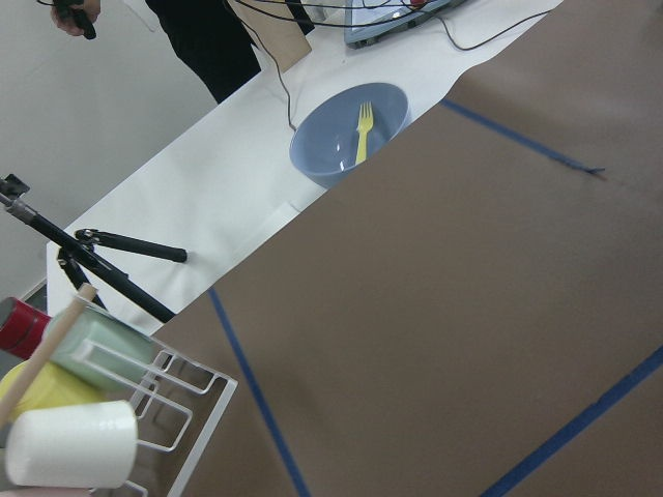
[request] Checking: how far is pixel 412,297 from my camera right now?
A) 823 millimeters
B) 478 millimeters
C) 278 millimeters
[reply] B)
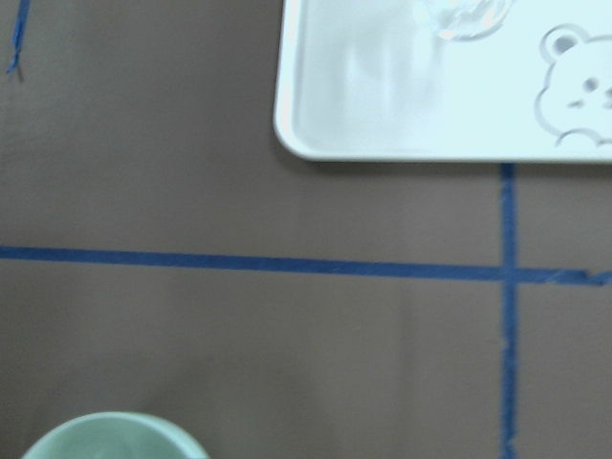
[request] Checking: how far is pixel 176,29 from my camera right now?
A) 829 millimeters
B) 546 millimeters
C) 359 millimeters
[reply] C)
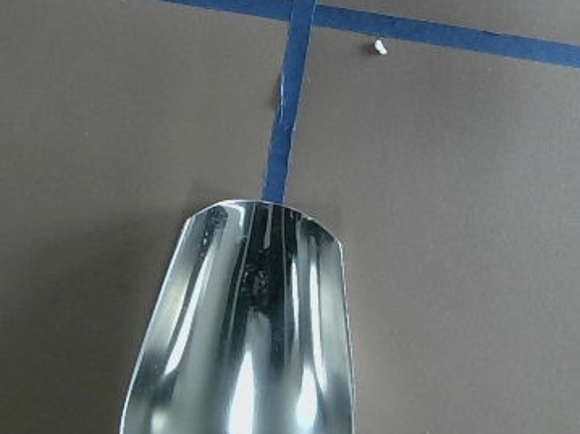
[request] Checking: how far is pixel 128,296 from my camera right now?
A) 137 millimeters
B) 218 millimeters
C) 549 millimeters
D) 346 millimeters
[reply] D)
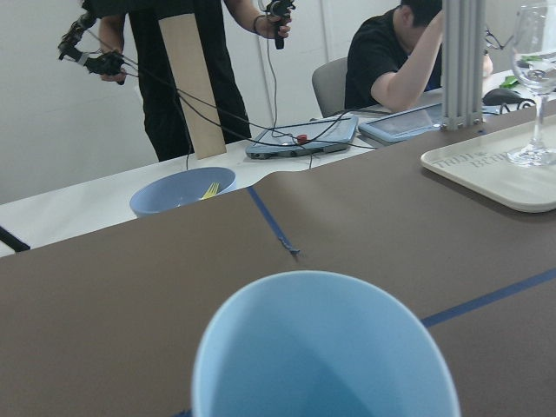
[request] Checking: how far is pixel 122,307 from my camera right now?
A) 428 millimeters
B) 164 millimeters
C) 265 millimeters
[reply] A)
